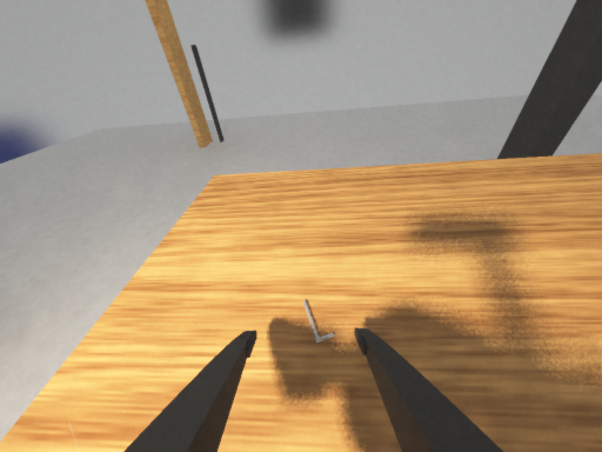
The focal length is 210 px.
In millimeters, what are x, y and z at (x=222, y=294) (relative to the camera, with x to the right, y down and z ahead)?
(-73, 64, 200)

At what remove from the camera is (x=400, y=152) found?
7.347ft

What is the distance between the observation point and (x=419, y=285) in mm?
191

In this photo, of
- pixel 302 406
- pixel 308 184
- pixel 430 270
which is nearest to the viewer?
pixel 302 406

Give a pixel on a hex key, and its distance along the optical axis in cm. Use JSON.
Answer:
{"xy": [313, 325], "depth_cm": 16.7}

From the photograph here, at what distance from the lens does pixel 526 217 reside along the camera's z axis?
0.820 feet

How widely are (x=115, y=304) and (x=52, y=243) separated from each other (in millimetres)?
2007

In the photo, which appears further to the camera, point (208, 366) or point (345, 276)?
point (345, 276)

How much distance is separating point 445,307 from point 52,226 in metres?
2.507

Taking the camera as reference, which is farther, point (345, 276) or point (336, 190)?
point (336, 190)

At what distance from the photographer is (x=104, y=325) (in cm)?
18.5

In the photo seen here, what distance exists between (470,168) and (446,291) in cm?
27.3

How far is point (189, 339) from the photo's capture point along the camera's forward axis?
0.169 m

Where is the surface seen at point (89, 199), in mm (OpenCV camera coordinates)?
(-1926, -241, 1957)

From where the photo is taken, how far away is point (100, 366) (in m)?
0.159

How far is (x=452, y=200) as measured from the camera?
11.31 inches

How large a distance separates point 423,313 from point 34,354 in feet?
4.818

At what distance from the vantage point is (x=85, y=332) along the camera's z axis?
94.5cm
